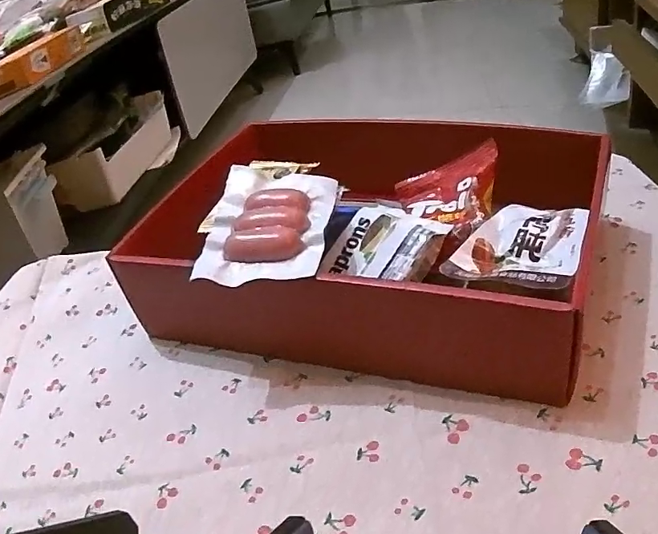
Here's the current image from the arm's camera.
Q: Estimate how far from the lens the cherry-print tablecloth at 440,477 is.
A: About 26.5 cm from the camera.
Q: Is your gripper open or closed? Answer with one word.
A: Open
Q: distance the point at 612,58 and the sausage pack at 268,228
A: Close to 90.0 cm.
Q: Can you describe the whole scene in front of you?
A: A red open box holding several packaged snacks sits on a table covered with a pale cloth printed with cherries. The packages include a pack of three pink sausages, a red bag and some mostly white packets. Behind the table there is a grey floor, with cluttered shelves and containers off to the left.
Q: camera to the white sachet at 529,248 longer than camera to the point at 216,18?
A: No.
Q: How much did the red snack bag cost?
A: I can't tell the red bag's price from this photo.
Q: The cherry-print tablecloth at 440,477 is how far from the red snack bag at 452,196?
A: approx 18.1 cm
